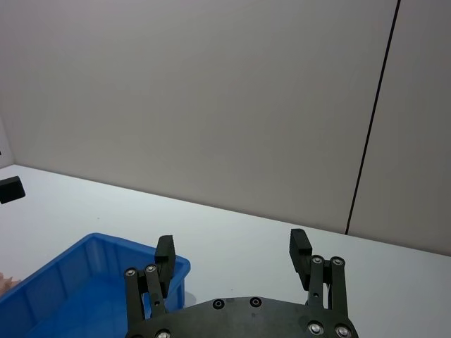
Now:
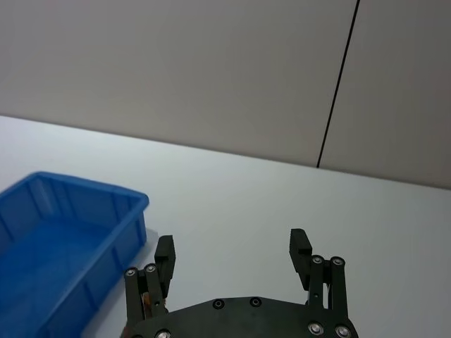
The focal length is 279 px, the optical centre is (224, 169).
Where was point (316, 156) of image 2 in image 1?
[345, 223]
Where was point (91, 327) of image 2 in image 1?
out of view
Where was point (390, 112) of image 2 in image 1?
[416, 184]
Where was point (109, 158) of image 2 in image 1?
[149, 218]
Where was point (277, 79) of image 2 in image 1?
[306, 152]
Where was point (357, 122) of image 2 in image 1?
[383, 193]
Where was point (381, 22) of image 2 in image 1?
[400, 108]
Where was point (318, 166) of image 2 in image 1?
[346, 233]
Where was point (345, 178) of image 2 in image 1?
[375, 246]
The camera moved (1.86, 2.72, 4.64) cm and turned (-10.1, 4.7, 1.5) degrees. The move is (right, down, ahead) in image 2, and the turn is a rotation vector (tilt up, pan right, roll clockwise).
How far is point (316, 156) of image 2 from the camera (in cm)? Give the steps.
Match in image 1: (345, 223)
Lens distortion: small
With the camera's turn undone = (345, 223) rotated by (10.1, -4.7, -1.5) degrees = (318, 170)
Shift in y = 170 - 156 = 14 px
Pixels from centre = 170 - 169 = 1 px
Depth = (focal length × move down - pixels from centre × move ahead) / shift = (279 × 2.72 - 1 × 4.64) / 14 = (758.88 - 4.64) / 14 = 754.24 / 14 = 53.9 cm
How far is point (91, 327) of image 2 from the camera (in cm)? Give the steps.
Match in image 1: out of view, so can't triangulate
Depth ≈ 27.8 cm
